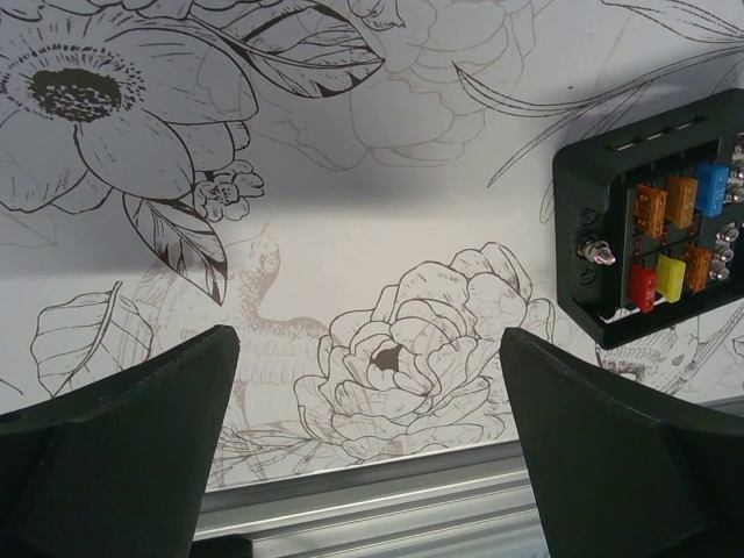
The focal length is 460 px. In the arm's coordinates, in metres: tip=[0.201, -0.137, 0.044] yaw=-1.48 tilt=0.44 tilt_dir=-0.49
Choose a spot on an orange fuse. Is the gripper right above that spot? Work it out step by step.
Orange fuse: at (652, 198)
Spot straight below the gripper: (332, 276)
Gap right in the picture ≈ 0.113 m
Gap up in the picture ≈ 0.035 m
Picture right, in the arm's axes = (cos(yaw), sin(yaw)) = (cos(-1.48), sin(-1.48)) = (0.091, -0.996)
Picture up, in the arm's axes = (-sin(yaw), cos(yaw)) = (0.996, 0.091)
Move = gap right * picture right + gap up * picture up = 0.113 * (0.091, -0.996) + 0.035 * (0.996, 0.091) = (0.045, -0.109) m
New position = tip + move = (0.201, -0.137) + (0.045, -0.109) = (0.246, -0.246) m
Length of the move = sqrt(0.045^2 + (-0.109)^2) = 0.118 m
Lined up (within 0.02 m)? 0.118 >= 0.02, so no
